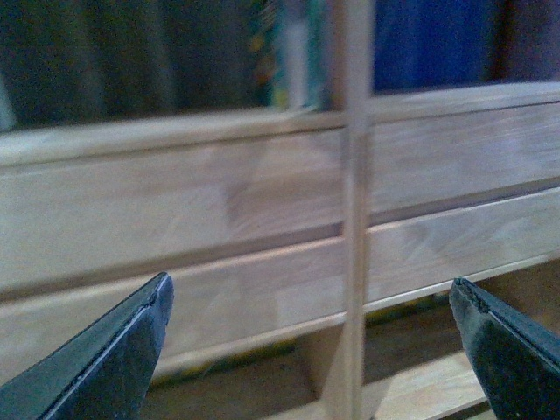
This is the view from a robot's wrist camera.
[request] how far away is the spot at (115, 374) from the camera in this shot
Give it in centimetres. Return JSON.
[reply] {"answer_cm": 7.3}
[request] The spot at (475, 336) is how far from the camera? Give it in centimetres. Return JSON.
[reply] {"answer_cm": 8.9}
[request] the depth at the spot at (558, 248)? Give it in centimetres. Return JSON.
[reply] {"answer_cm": 67.6}
[request] How much farther into the scene does the spot at (349, 372) lie than the spot at (50, 311)? Give it in centimetres. Return JSON.
[reply] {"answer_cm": 21.5}
[request] Which one is more in the foreground, the spot at (303, 327) or the spot at (346, 85)? Return JSON.
[reply] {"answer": "spot at (346, 85)"}
[request] Judging from the image, how far is the spot at (475, 336) from the spot at (558, 248)? Give it in centimetres. Return JSON.
[reply] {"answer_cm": 76.9}
